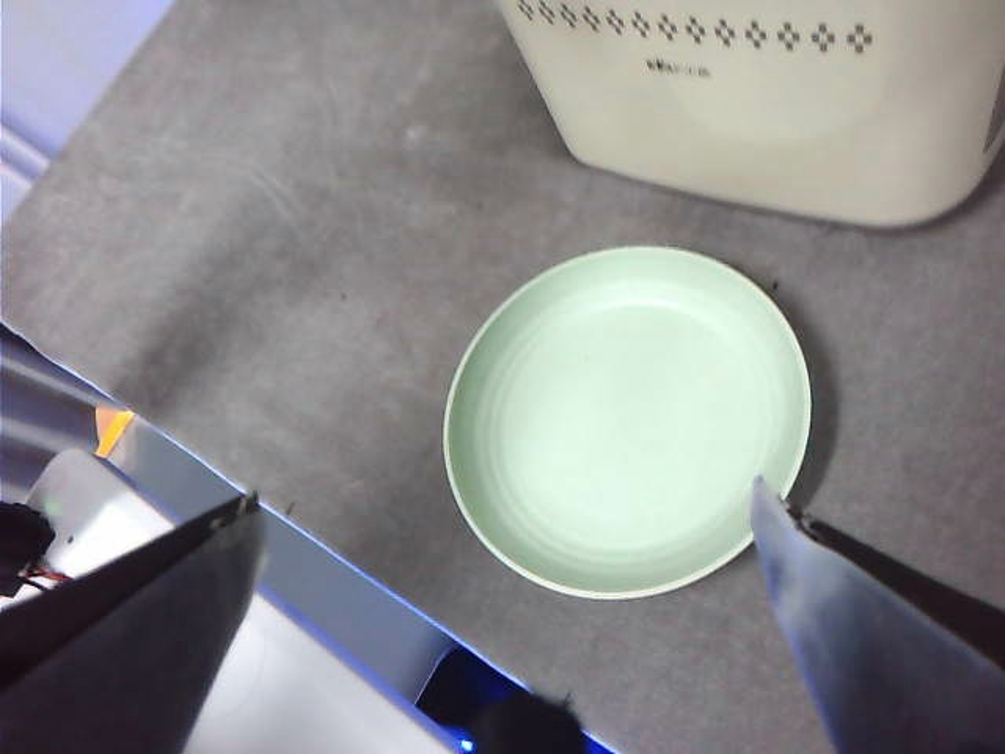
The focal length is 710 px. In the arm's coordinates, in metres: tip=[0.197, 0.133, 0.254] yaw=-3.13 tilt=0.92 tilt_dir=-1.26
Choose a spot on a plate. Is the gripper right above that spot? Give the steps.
Plate: pixel (630, 417)
Going straight down, the gripper lands at: (692, 663)
Error right in the picture ≈ -0.019 m
Error up in the picture ≈ 0.126 m
Picture right, in the arm's axes = (cos(yaw), sin(yaw)) = (cos(-3.13), sin(-3.13)) = (-1.000, -0.012)
Picture up, in the arm's axes = (-sin(yaw), cos(yaw)) = (0.012, -1.000)
Move = error right * picture right + error up * picture up = -0.019 * (-1.000, -0.012) + 0.126 * (0.012, -1.000) = (0.021, -0.126) m
New position = tip + move = (0.197, 0.133) + (0.021, -0.126) = (0.218, 0.007) m
Distance to move = sqrt(0.021^2 + (-0.126)^2) = 0.128 m
Lined up (within 0.02 m)? 0.128 >= 0.02, so no
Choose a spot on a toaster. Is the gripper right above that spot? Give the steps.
Toaster: pixel (756, 95)
Going straight down, the gripper lands at: (692, 663)
Error right in the picture ≈ 0.068 m
Error up in the picture ≈ 0.223 m
Picture right, in the arm's axes = (cos(yaw), sin(yaw)) = (cos(-3.13), sin(-3.13)) = (-1.000, -0.012)
Picture up, in the arm's axes = (-sin(yaw), cos(yaw)) = (0.012, -1.000)
Move = error right * picture right + error up * picture up = 0.068 * (-1.000, -0.012) + 0.223 * (0.012, -1.000) = (-0.065, -0.224) m
New position = tip + move = (0.197, 0.133) + (-0.065, -0.224) = (0.132, -0.091) m
Distance to move = sqrt((-0.065)^2 + (-0.224)^2) = 0.233 m
Lined up (within 0.02 m)? 0.233 >= 0.02, so no
